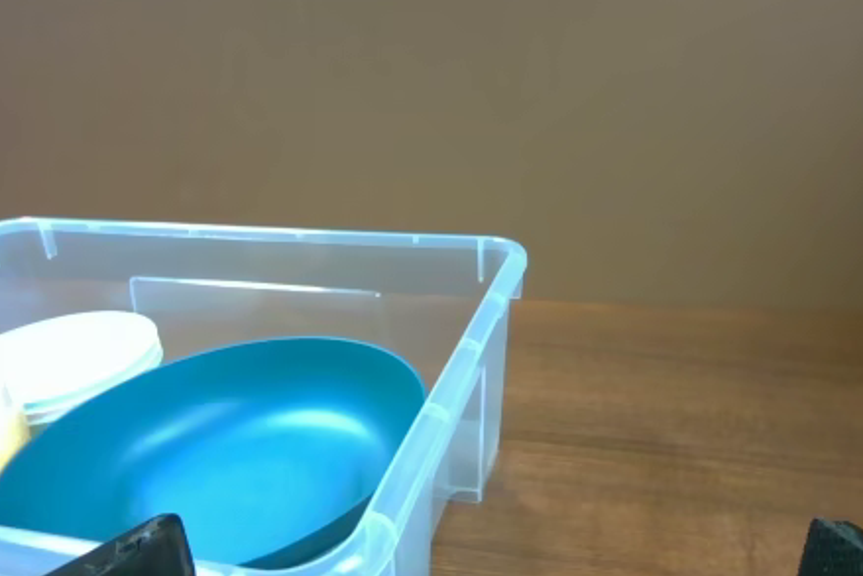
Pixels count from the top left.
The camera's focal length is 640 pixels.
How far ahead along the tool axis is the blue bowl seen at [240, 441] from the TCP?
about 24 centimetres
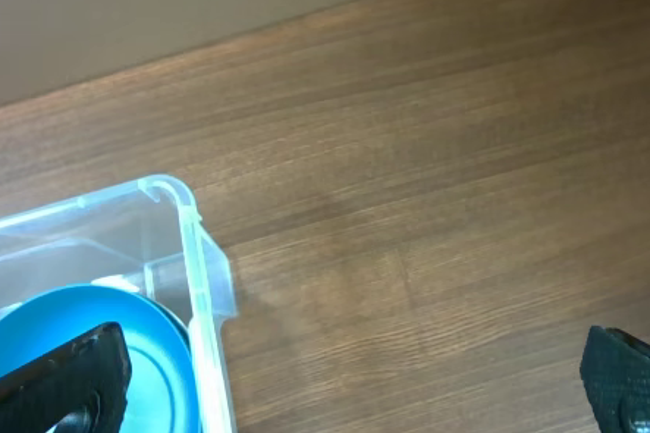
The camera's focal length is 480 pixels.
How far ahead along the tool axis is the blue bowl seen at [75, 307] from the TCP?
about 22 centimetres
